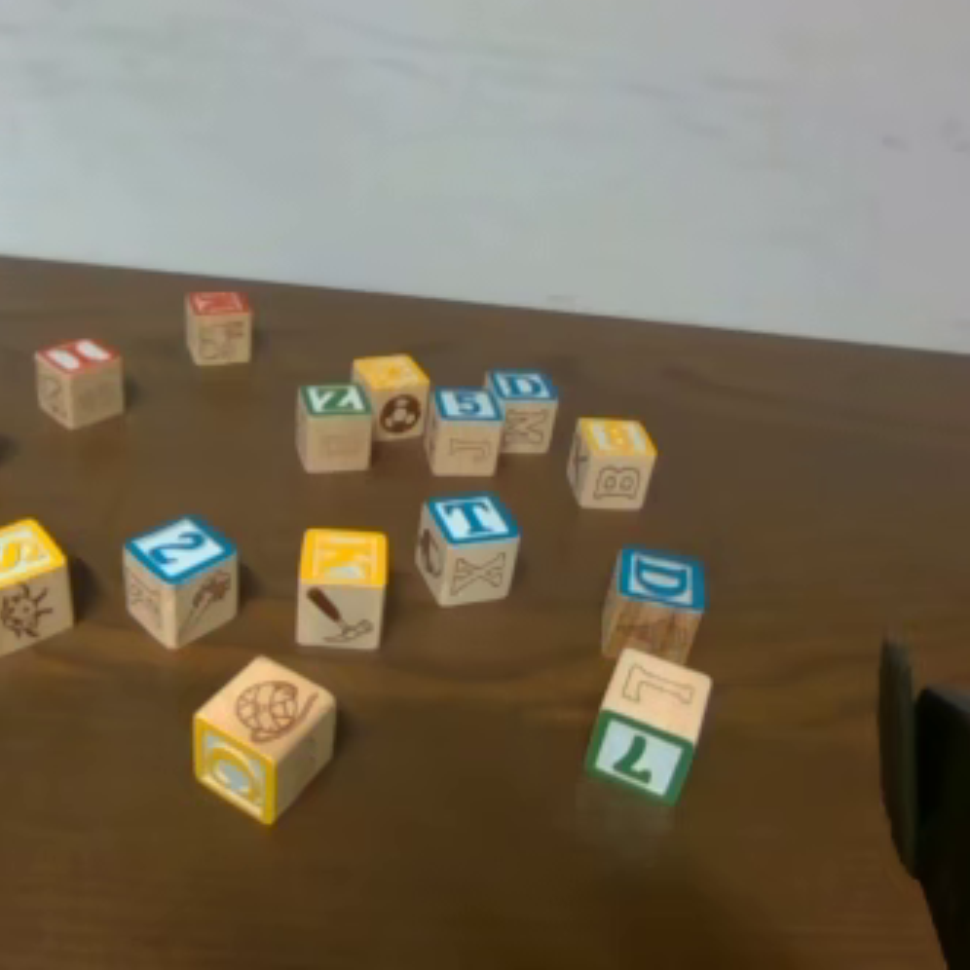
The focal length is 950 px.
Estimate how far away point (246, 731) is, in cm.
26.6
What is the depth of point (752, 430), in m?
0.51
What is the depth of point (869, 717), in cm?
33.8
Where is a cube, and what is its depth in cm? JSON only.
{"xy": [267, 720], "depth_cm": 27.1}
